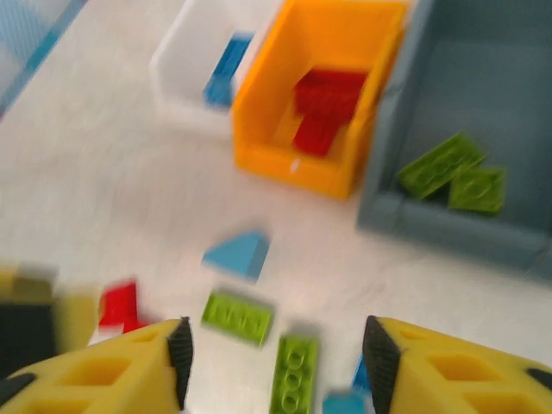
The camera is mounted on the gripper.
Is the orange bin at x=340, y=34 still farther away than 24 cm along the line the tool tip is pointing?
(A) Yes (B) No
A
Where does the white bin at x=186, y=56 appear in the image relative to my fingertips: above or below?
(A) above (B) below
A
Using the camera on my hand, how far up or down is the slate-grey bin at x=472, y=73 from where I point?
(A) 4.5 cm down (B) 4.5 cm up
B
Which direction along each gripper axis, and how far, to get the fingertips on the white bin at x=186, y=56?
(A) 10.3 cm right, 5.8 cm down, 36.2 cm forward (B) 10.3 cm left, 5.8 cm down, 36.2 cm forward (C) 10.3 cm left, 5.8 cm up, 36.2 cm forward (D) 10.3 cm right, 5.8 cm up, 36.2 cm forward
C
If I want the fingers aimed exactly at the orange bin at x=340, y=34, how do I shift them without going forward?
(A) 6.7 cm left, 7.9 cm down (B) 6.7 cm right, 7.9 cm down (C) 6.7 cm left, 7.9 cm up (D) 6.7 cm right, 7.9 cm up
D
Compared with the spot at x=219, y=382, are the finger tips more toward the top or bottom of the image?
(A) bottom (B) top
B
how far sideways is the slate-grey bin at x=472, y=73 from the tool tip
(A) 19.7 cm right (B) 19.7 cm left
A
